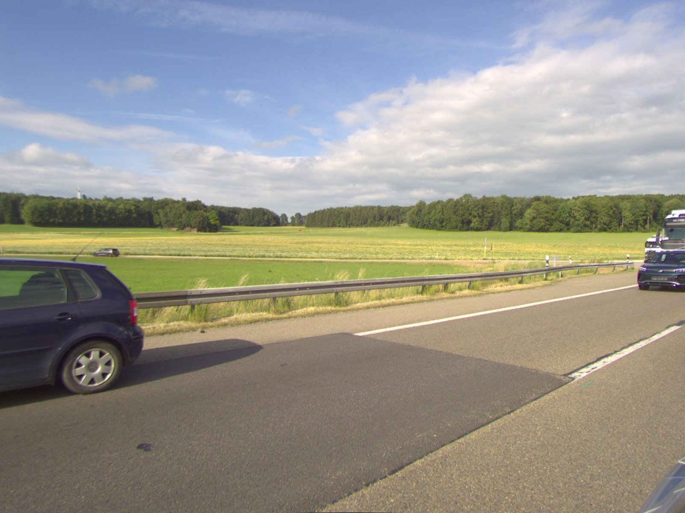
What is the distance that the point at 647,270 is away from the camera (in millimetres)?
17217

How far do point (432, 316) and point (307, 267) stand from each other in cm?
4442

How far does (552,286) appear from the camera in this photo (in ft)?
61.2

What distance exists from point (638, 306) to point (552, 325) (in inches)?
196

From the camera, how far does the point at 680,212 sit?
22657 mm

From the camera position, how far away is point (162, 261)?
216 feet

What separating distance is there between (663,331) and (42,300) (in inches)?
396

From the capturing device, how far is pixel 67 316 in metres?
4.42

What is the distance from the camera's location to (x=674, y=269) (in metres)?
16.5

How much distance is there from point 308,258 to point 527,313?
193ft

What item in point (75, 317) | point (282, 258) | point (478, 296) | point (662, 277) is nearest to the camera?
point (75, 317)

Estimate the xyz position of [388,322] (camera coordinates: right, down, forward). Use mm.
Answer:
(996, 1384, 9278)

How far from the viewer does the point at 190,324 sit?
861 centimetres

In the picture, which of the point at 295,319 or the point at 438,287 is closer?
the point at 295,319

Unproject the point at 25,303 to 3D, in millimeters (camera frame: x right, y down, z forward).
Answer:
(-3566, 511, 4858)

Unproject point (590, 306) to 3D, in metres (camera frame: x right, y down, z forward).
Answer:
(7.03, 1.36, 11.93)

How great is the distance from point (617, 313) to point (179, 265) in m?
54.1

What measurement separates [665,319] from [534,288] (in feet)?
27.9

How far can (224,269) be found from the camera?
5012 cm

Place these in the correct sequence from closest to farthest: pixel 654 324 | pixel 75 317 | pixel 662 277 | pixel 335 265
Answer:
1. pixel 75 317
2. pixel 654 324
3. pixel 662 277
4. pixel 335 265

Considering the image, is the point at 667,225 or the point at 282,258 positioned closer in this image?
the point at 667,225

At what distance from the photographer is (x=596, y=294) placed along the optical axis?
15144mm
